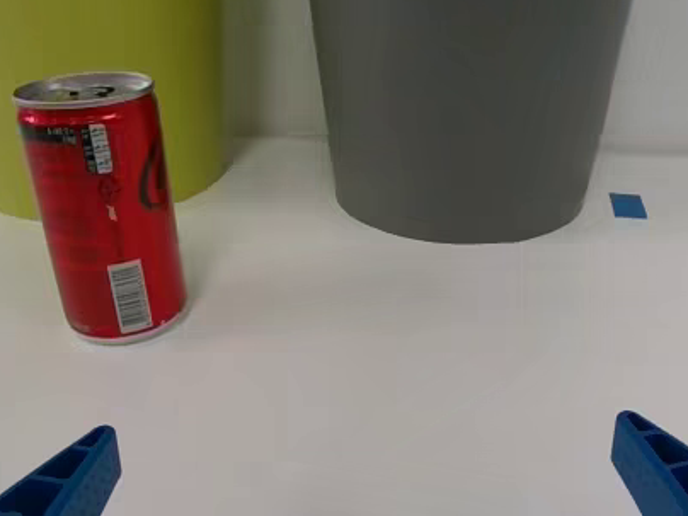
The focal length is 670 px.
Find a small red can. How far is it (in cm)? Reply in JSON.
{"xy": [96, 162], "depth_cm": 24.5}
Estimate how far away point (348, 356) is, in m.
0.276
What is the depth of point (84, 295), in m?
0.270
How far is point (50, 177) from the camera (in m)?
0.248
